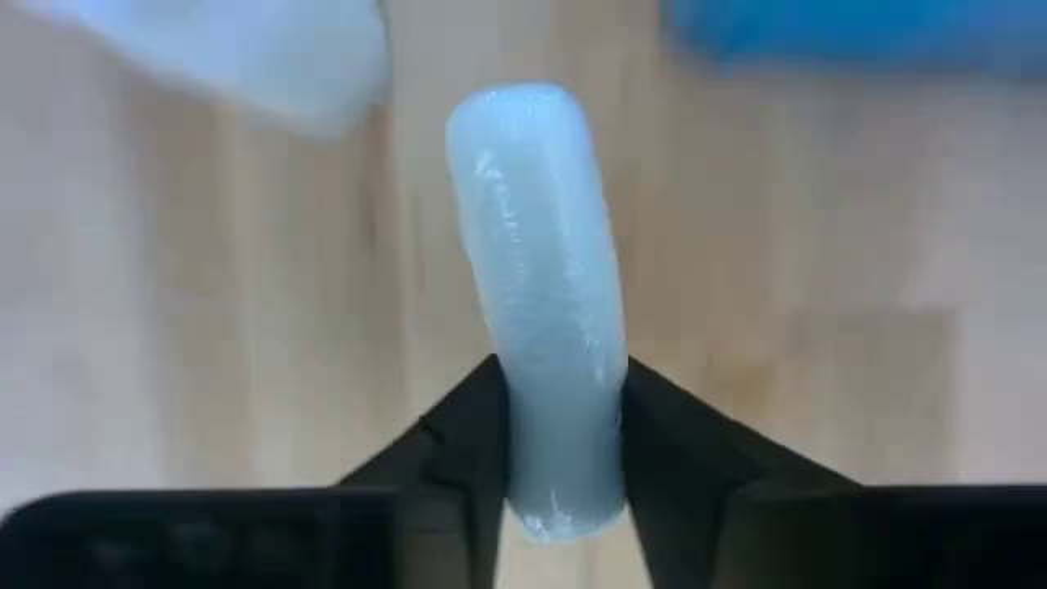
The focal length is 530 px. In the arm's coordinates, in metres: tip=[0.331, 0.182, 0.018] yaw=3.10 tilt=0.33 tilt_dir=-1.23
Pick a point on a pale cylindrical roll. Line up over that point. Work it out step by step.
Pale cylindrical roll: pixel (540, 295)
Spot straight below the gripper: (575, 386)
Gap right in the image ~ -0.006 m
Gap up in the image ~ 0.020 m
Image right, in the arm's axes = (cos(yaw), sin(yaw)) = (cos(3.10), sin(3.10)) = (-0.999, 0.042)
Image up, in the arm's axes = (-sin(yaw), cos(yaw)) = (-0.042, -0.999)
Move = gap right * image right + gap up * image up = -0.006 * (-0.999, 0.042) + 0.020 * (-0.042, -0.999) = (0.005, -0.020) m
Target = tip + move = (0.331, 0.182) + (0.005, -0.020) = (0.336, 0.162) m
Distance to move = sqrt(0.005**2 + (-0.020)**2) = 0.021 m
Lined up before the move (within 0.02 m)? 0.021 >= 0.02, so no
